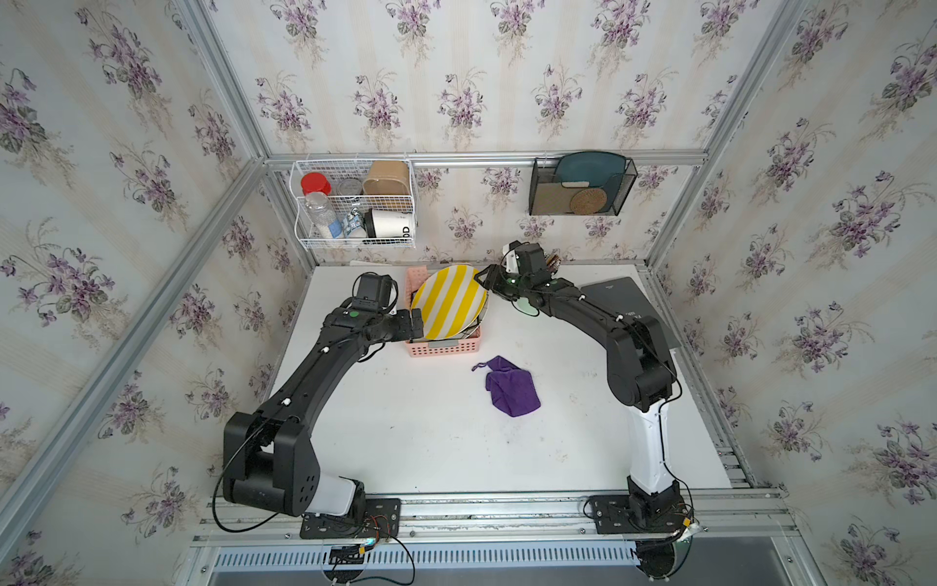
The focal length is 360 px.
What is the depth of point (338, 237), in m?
0.96
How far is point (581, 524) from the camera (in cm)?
74.1
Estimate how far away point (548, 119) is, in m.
0.92
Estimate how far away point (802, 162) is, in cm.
73.0
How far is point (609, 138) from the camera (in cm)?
96.3
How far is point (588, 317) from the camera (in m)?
0.64
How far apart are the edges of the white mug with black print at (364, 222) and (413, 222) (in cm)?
12.7
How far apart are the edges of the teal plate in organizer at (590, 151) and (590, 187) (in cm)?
9.0
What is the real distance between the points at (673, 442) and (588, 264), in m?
0.72
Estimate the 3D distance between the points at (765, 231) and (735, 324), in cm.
24.0
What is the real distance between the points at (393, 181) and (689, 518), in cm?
99.4
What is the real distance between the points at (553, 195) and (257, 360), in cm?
91.7
